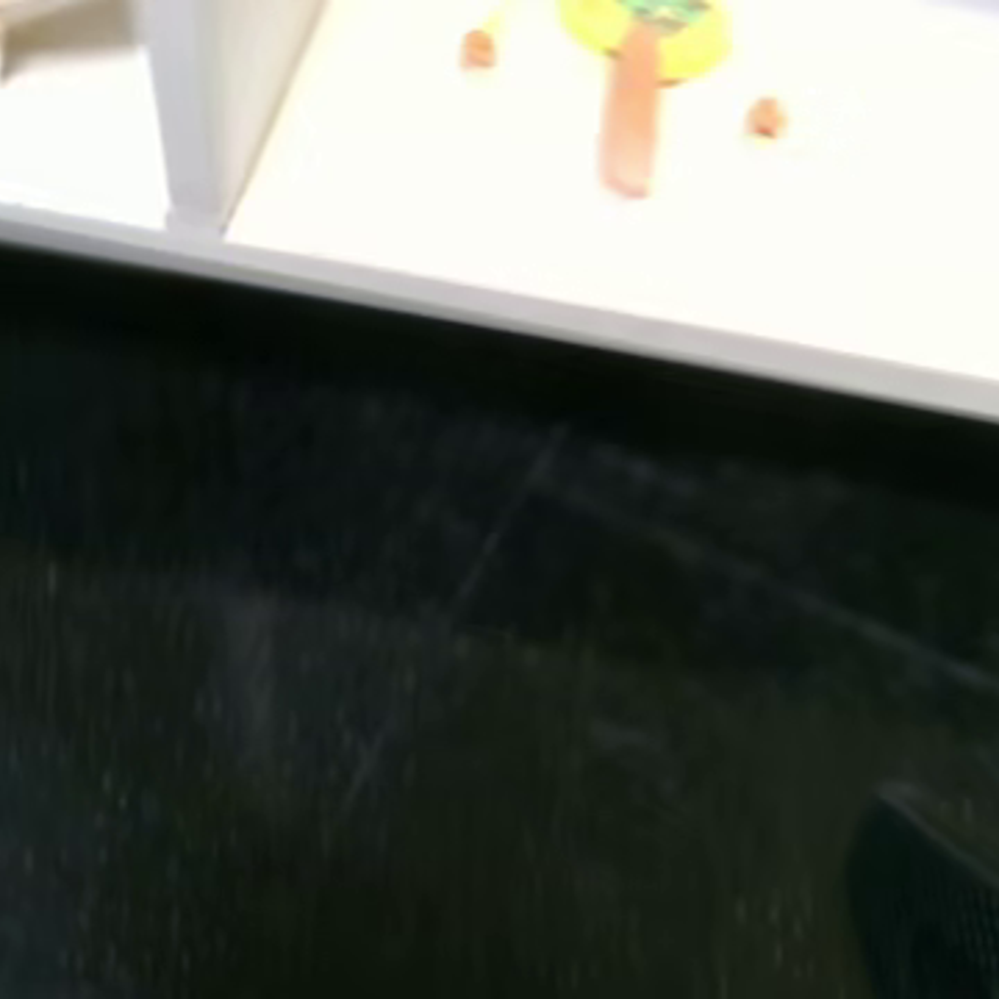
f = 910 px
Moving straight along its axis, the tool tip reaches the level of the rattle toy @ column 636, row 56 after 7.1 inches.
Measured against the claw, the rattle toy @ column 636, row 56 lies right.
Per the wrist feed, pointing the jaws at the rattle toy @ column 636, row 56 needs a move up.
